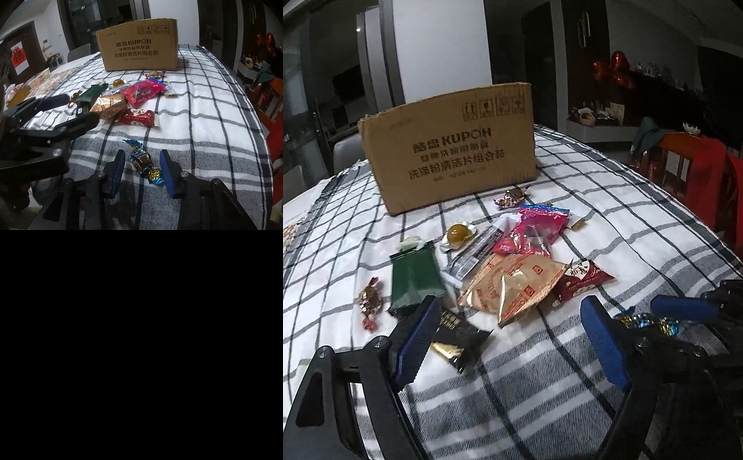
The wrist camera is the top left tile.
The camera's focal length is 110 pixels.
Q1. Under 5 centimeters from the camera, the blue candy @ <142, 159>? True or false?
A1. false

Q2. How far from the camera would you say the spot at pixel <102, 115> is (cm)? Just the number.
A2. 16.9

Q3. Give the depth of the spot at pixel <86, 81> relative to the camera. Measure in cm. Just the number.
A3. 32.0

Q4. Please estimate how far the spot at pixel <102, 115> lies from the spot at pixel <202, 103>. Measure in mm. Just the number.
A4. 173

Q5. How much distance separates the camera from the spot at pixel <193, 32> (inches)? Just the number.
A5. 40.3

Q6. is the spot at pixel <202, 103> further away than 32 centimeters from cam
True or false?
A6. false

